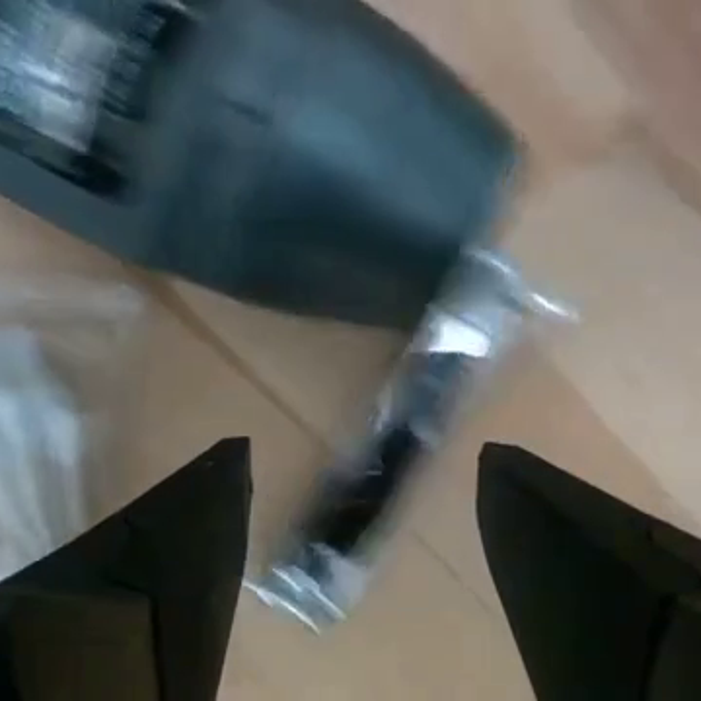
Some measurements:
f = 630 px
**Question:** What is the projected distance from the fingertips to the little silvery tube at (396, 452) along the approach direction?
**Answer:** 1.4 centimeters along the approach axis.

